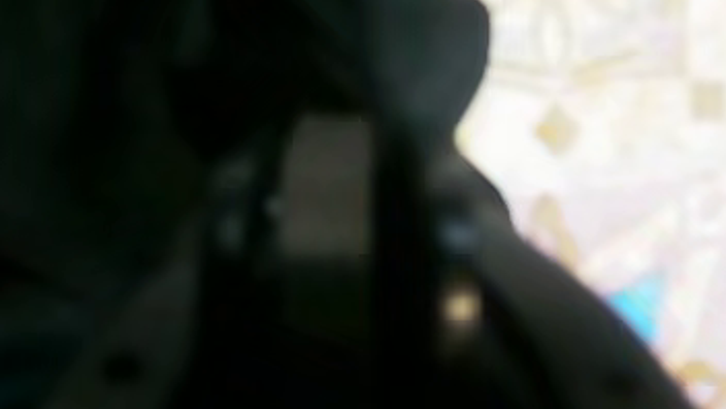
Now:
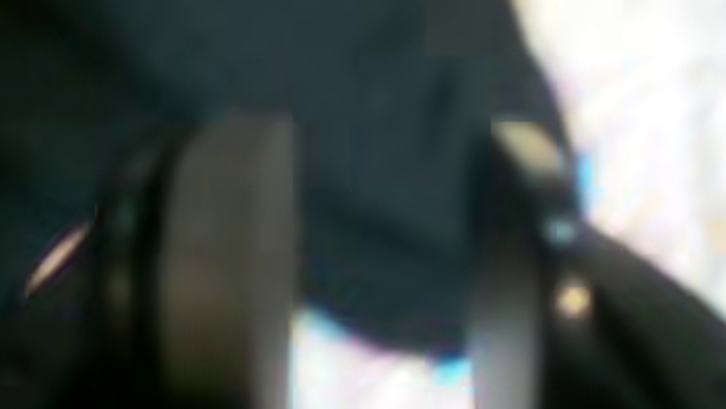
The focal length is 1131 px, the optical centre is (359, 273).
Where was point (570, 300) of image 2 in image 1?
on the gripper
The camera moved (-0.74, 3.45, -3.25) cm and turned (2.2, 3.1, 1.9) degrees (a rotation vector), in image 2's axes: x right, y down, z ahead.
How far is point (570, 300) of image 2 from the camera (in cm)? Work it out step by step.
Same point in image 1: it moves with the camera, so can't triangulate
Depth by eye ≈ 9.0 cm
